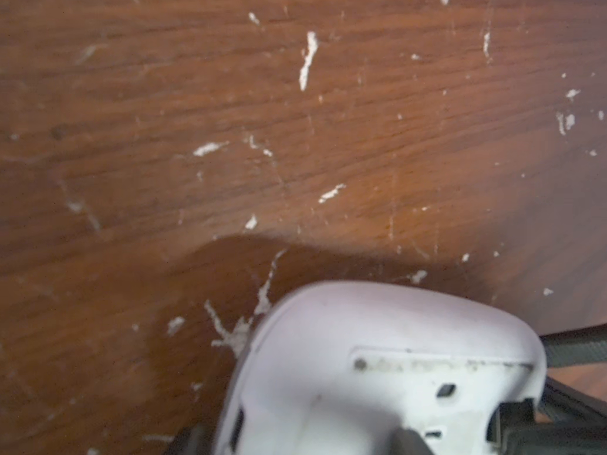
What depth does the camera see the mouse at pixel (336,380) at?
8.9 cm from the camera.

Distance and direction, both horizontal and vertical, from the gripper's aim to the mouse at pixel (336,380)?
Go 1.0 cm right and 1.5 cm up.

